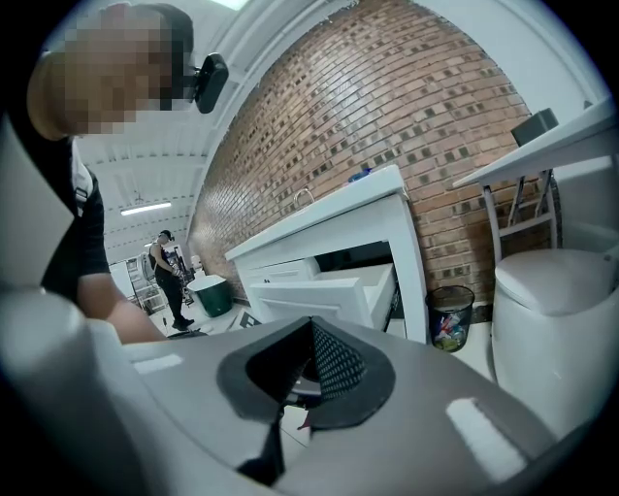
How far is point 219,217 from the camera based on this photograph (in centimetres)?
216.0

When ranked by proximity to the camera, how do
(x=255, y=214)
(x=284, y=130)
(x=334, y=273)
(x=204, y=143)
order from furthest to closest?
1. (x=204, y=143)
2. (x=255, y=214)
3. (x=284, y=130)
4. (x=334, y=273)

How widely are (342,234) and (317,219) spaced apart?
0.244 ft

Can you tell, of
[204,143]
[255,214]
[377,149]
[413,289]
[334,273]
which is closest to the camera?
[413,289]

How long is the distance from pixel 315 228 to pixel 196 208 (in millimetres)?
4320

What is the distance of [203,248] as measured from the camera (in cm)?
357.5

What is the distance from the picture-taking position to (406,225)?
10.85 inches

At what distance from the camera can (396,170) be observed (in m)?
0.23

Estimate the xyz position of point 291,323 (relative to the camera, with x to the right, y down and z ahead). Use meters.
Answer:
(-0.013, 0.053, 0.095)

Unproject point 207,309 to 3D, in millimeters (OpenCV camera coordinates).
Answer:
(-1806, 1085, 2185)

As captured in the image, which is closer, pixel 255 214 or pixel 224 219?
pixel 255 214

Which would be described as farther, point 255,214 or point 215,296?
point 215,296

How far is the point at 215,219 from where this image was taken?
7.578ft

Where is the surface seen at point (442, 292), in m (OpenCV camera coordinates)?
(0.695, 0.237, 0.590)

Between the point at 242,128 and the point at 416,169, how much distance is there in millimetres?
1770

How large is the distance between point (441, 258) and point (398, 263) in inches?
20.42

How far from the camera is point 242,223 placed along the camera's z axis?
167.9 cm

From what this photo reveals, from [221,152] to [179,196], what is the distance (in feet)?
9.05

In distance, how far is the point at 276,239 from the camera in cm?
52.7

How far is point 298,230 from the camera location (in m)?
0.45

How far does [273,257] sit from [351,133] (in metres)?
0.79

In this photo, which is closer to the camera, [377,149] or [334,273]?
[334,273]

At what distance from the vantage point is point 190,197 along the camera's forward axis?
335.6 cm
